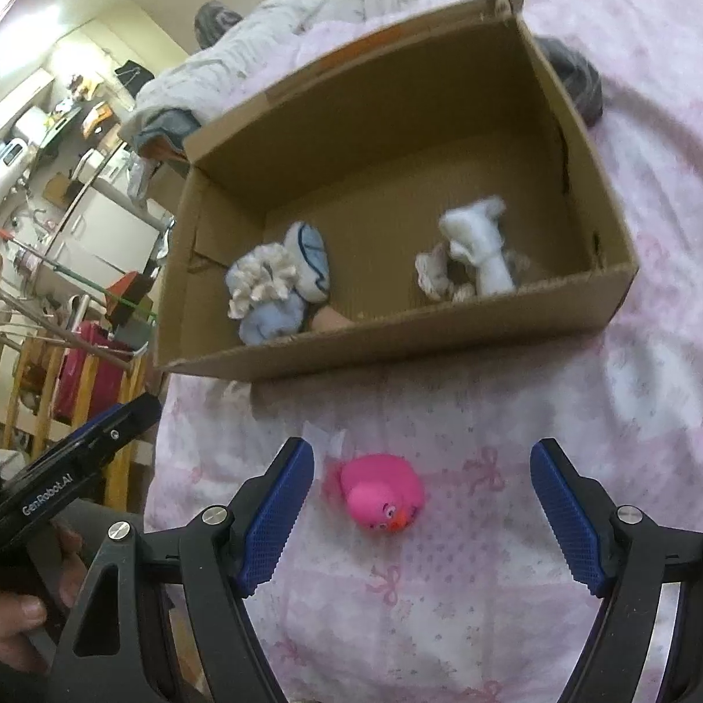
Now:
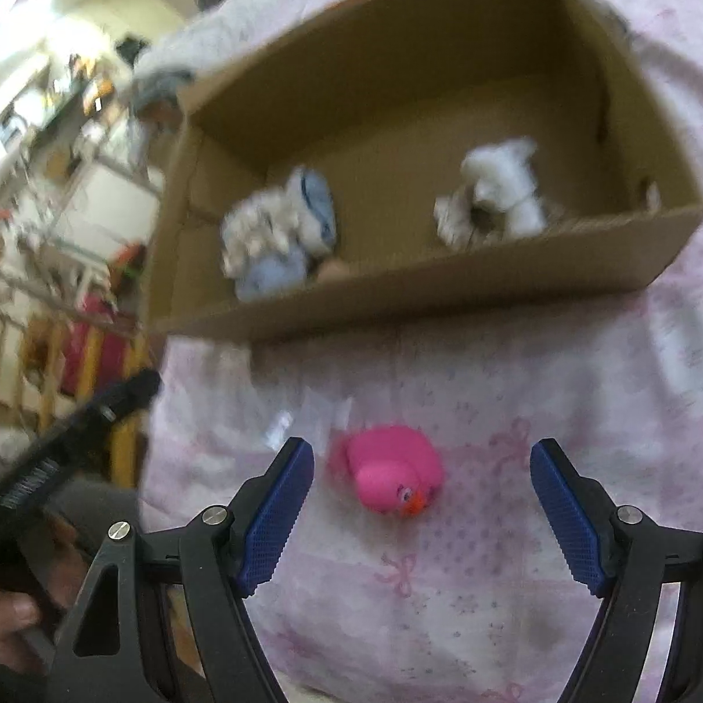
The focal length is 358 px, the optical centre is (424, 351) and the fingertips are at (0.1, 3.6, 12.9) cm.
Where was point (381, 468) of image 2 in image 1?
[370, 489]
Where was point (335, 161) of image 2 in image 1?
[328, 212]
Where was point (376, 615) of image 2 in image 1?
[366, 621]
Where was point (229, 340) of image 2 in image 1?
[232, 377]
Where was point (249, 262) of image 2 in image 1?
[251, 307]
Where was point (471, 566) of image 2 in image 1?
[449, 576]
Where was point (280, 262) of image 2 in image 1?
[279, 308]
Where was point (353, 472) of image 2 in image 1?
[345, 494]
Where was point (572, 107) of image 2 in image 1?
[540, 163]
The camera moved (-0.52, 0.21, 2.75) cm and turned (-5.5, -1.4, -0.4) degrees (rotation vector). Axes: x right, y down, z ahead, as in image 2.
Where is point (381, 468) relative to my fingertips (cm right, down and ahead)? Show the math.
Same point in image 1: (370, 489)
Lens distortion: too large to triangulate
Estimated depth: about 14.4 cm
Right of the camera: about -1.8 cm
Down from the camera: about 4.9 cm
Offset = (right, down, depth) - fingertips = (-1.8, 4.9, 14.4) - (0.1, 3.6, 12.9) = (-1.9, 1.3, 1.5) cm
Would closing now pinch that exact spot? maybe
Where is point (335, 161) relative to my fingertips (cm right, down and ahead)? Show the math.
Same point in image 1: (328, 212)
Lens distortion: too large to triangulate
Estimated depth: about 25.0 cm
Right of the camera: about -7.1 cm
Down from the camera: about -15.1 cm
Offset = (right, down, depth) - fingertips = (-7.1, -15.1, 25.0) - (0.1, 3.6, 12.9) = (-7.2, -18.7, 12.1) cm
Would closing now pinch that exact spot? no
